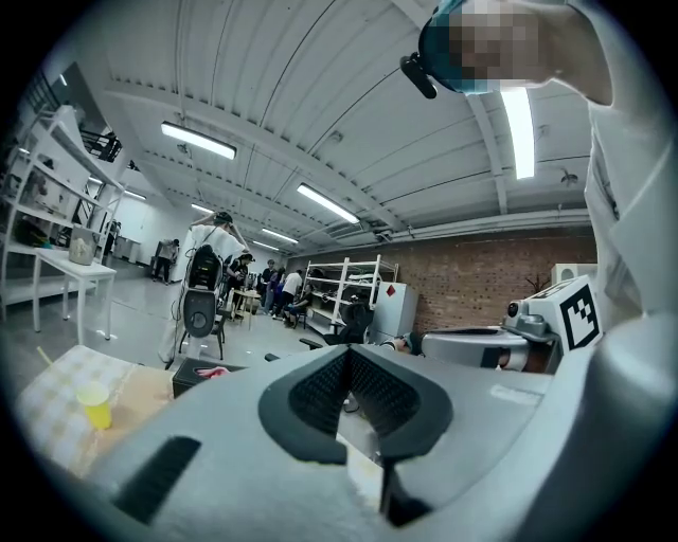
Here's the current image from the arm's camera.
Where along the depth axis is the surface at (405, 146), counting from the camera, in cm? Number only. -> 151.8
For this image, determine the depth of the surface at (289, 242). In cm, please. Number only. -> 502.8
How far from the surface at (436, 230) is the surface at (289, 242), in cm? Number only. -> 420.1
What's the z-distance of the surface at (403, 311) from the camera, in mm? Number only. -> 2357
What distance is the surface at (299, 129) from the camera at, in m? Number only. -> 1.530
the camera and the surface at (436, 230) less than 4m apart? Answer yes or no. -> Yes.
